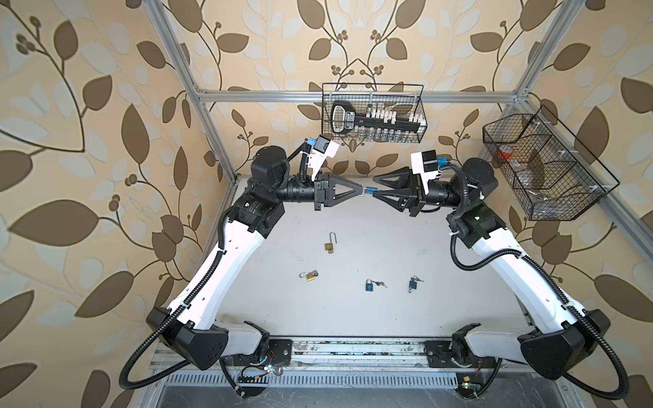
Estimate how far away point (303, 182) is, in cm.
50.2
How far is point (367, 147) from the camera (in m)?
1.137
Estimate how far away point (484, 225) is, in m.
0.494
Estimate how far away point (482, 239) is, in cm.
48.1
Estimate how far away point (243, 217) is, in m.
0.473
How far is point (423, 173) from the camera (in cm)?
48.2
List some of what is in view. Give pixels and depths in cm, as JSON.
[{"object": "open brass padlock", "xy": [329, 247], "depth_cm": 98.4}, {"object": "small brass padlock", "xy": [310, 276], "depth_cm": 90.4}]
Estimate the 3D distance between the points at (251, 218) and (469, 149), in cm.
103.0
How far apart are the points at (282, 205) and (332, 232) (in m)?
0.542
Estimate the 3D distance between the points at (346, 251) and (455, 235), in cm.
53.1
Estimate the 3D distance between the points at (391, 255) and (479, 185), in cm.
56.2
